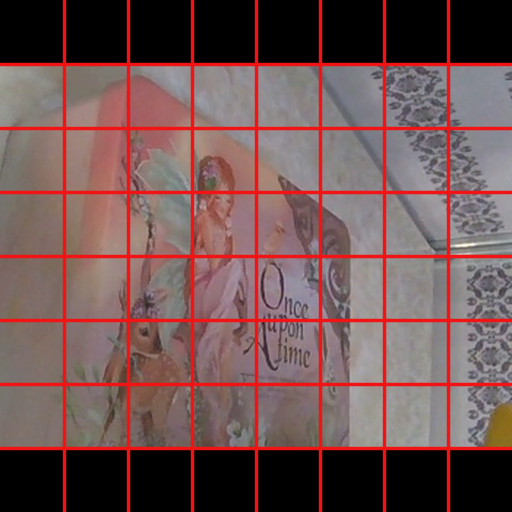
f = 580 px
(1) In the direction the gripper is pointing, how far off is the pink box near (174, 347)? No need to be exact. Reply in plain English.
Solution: 0.13 meters.
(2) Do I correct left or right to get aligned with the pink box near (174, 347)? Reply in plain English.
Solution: Left for the pink box near (174, 347).
